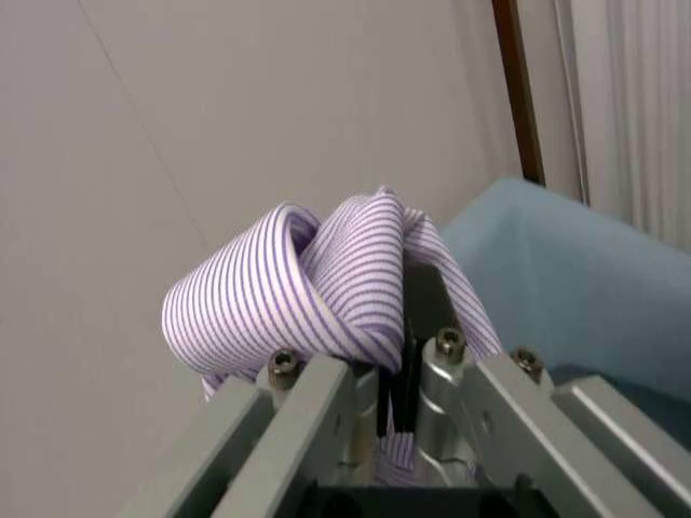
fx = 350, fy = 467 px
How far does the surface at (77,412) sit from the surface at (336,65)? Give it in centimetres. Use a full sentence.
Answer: The surface at (336,65) and the surface at (77,412) are 64.7 centimetres apart.
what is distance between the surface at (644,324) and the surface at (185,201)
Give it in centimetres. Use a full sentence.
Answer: Between the surface at (644,324) and the surface at (185,201), the distance is 88.8 centimetres.
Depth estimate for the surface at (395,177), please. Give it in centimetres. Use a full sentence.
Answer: The range from the camera to the surface at (395,177) is 81.5 centimetres.
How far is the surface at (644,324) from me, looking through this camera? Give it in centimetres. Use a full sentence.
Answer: In camera coordinates, the surface at (644,324) has a depth of 68.9 centimetres.
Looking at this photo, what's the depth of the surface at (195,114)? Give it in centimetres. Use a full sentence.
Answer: The surface at (195,114) is at a depth of 58.0 centimetres.
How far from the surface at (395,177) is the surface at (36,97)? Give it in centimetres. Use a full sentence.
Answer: As the crow flies, the surface at (36,97) to the surface at (395,177) is 64.3 centimetres.
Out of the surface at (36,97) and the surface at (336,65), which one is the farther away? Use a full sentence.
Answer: Of the surface at (36,97) and the surface at (336,65), the one sitting further away is the surface at (336,65).
